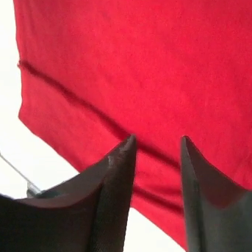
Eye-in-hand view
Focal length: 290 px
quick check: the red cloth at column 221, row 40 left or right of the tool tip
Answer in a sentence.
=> The lateral correction needed for the red cloth at column 221, row 40 is to the right.
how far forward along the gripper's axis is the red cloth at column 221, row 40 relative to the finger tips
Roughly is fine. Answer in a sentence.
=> Only counting the approach direction, the red cloth at column 221, row 40 is forward of the fingertip plane by 0.11 metres.
